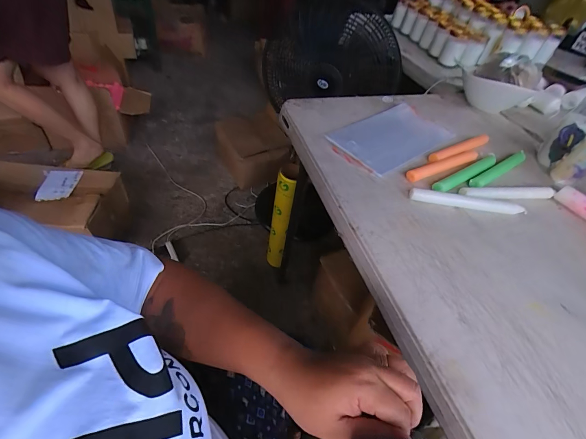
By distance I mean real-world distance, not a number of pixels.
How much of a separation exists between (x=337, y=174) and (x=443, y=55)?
726 mm

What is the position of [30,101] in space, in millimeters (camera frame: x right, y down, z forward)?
(-1006, -455, 1196)

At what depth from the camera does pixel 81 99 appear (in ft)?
4.497

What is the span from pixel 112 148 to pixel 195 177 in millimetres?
484

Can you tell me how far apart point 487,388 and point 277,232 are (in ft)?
2.851

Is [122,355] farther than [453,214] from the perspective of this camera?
No

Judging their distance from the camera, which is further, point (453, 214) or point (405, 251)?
point (453, 214)

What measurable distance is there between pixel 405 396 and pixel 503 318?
26.2 cm

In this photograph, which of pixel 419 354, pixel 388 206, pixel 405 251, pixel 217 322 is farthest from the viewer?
pixel 388 206

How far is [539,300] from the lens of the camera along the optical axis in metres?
0.444

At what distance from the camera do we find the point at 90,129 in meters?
1.452

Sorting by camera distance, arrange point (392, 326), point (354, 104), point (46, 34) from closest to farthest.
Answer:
point (392, 326), point (354, 104), point (46, 34)

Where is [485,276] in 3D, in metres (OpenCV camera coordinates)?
(0.282, 0.083, 0.457)

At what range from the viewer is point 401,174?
1.957ft

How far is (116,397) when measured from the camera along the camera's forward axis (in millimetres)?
180

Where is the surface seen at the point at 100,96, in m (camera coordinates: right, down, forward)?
(-0.990, -0.632, 1.603)

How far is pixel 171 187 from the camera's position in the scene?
159.9 cm

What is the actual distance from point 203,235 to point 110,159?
0.633 meters

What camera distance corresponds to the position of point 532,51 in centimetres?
100.4

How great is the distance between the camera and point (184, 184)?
1.632 meters

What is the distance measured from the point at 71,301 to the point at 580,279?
65.3 centimetres

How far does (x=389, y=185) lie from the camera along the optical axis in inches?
22.66

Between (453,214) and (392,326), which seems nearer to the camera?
(392,326)
